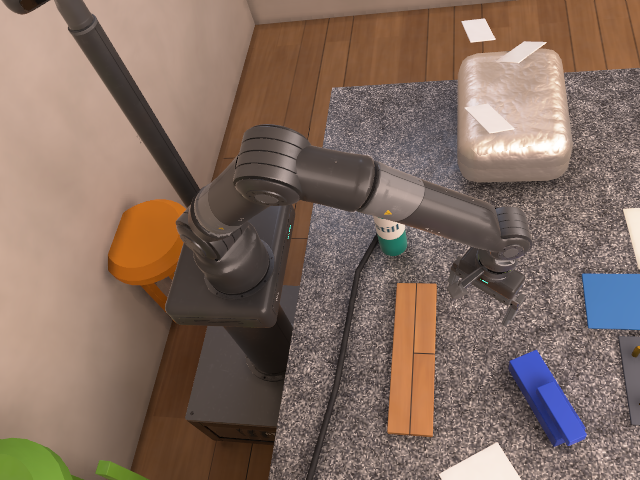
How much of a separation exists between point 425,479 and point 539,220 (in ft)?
2.123

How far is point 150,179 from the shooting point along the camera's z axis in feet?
7.111

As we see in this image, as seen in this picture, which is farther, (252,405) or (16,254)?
(252,405)

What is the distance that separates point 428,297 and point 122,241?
1075 mm

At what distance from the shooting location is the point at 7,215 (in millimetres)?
1489

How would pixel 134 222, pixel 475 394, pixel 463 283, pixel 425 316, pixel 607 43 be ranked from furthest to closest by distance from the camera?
pixel 607 43
pixel 134 222
pixel 425 316
pixel 475 394
pixel 463 283

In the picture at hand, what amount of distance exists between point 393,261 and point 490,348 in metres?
0.303

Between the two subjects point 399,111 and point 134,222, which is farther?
point 134,222

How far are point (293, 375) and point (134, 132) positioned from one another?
117.1 centimetres

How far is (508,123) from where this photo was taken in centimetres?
131.3

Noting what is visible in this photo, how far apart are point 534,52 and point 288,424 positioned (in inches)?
42.35

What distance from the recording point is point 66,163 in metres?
1.710

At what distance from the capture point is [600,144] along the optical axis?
4.830 feet

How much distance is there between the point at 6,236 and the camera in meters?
1.486

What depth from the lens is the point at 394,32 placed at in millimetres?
2985

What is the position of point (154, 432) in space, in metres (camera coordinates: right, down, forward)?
(-0.584, 0.680, 2.090)

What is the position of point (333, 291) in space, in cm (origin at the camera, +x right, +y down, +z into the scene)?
(3.2, 12.2, 140.1)

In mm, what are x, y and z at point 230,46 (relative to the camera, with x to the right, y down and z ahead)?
(-440, -951, 2911)

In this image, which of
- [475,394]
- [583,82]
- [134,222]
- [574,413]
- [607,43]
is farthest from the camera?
[607,43]

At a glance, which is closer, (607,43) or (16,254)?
(16,254)

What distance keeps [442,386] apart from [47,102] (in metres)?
1.282

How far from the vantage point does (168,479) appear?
198.9cm

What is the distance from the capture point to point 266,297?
4.395ft
